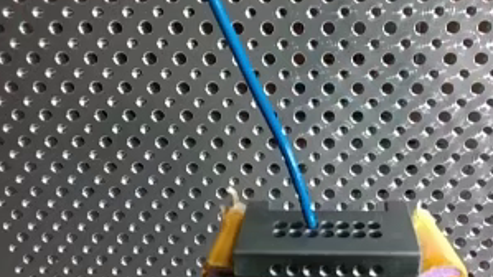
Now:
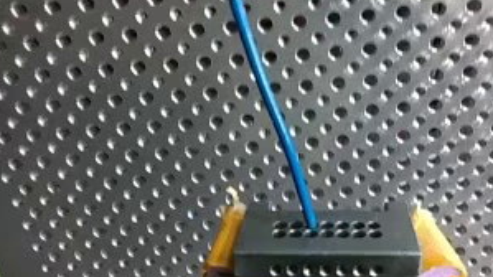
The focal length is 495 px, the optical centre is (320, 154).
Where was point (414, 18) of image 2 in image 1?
[366, 150]
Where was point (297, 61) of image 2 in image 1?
[269, 174]
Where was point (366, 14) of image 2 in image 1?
[328, 142]
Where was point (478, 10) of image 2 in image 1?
[418, 149]
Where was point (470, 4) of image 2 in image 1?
[412, 143]
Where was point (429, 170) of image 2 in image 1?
hidden
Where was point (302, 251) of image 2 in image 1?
on the gripper
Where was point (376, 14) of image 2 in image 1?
[335, 144]
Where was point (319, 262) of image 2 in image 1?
on the gripper
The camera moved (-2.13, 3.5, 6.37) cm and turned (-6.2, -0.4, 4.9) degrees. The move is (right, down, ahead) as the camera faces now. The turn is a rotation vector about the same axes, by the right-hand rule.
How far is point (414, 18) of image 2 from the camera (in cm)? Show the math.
Same point in image 1: (366, 150)
Lens distortion: small
Without the rotation = (366, 150) rotated by (6.2, 0.4, -4.9) degrees = (367, 92)
Disparity in y = 92 − 18 = 74 px
Pixels from centre = 92 − 154 = -62 px
Depth = (focal length × move down − pixels from centre × move ahead) / disparity = (495 × 3.5 − (-62) × 6.37) / 74 = (1732.5 − (-394.94)) / 74 = 2127.44 / 74 = 28.7 cm
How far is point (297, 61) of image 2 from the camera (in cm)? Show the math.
Same point in image 1: (269, 174)
Lens distortion: small
Without the rotation = (269, 174) rotated by (6.2, 0.4, -4.9) degrees = (272, 125)
Disparity in y = 125 − 61 = 64 px
Pixels from centre = 125 − 154 = -29 px
Depth = (focal length × move down − pixels from centre × move ahead) / disparity = (495 × 3.5 − (-29) × 6.37) / 64 = (1732.5 − (-184.73)) / 64 = 1917.23 / 64 = 30.0 cm
